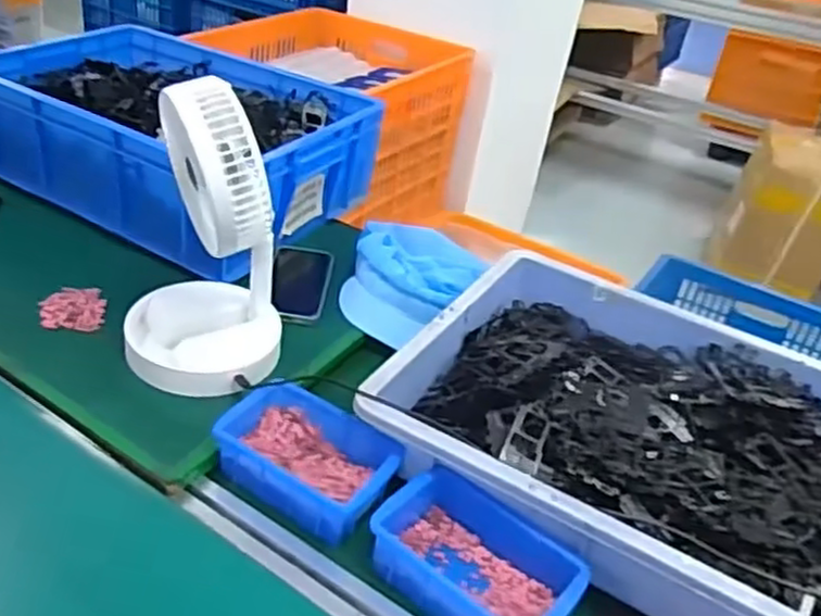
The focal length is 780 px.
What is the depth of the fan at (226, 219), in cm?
75.6
